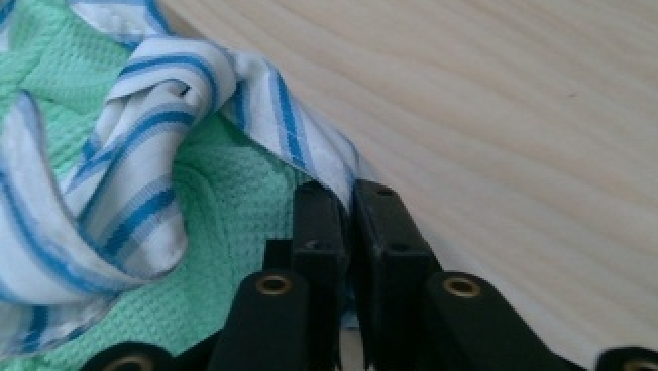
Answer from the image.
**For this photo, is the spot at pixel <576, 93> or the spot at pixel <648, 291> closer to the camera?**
The spot at pixel <648, 291>.

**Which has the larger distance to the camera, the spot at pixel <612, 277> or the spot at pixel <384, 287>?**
The spot at pixel <612, 277>.

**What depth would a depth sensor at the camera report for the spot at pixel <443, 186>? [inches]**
Approximately 5.3 inches.

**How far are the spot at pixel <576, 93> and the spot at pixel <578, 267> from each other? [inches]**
Approximately 2.4 inches.

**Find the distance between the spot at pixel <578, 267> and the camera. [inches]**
Approximately 4.9 inches.

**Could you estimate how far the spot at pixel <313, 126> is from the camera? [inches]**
Approximately 4.4 inches.

